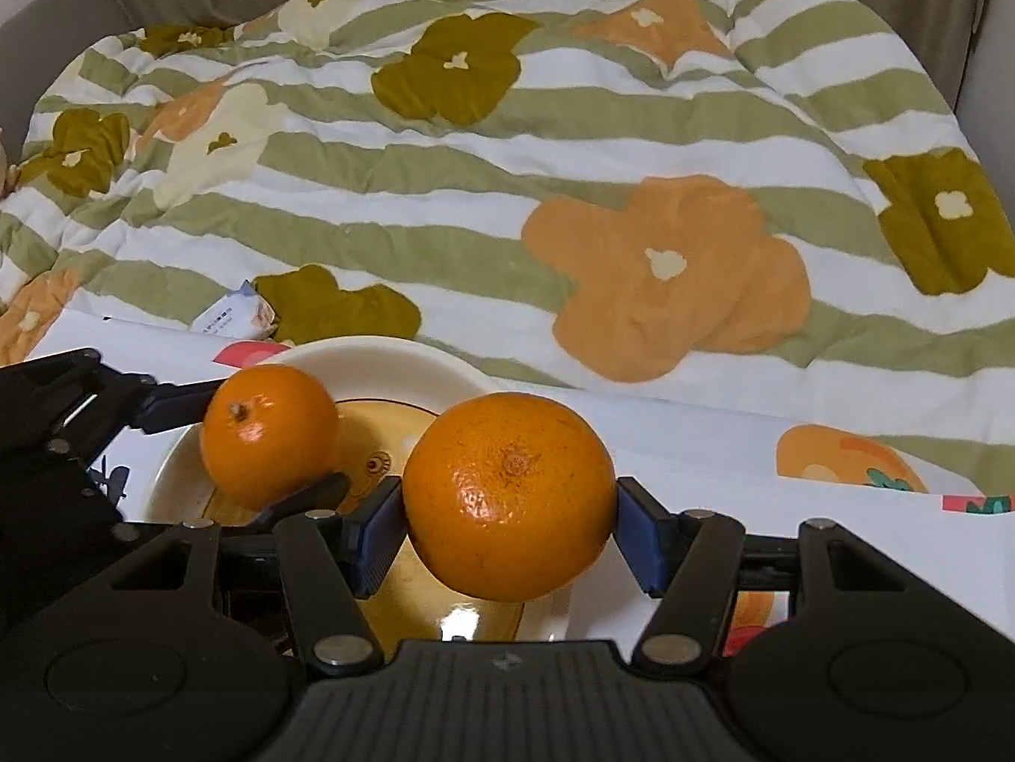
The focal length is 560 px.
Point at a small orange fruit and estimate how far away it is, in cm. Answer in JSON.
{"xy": [506, 484], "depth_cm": 11.7}
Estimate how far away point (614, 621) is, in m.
0.199
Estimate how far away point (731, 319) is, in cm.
46.4
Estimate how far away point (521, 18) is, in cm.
71.9
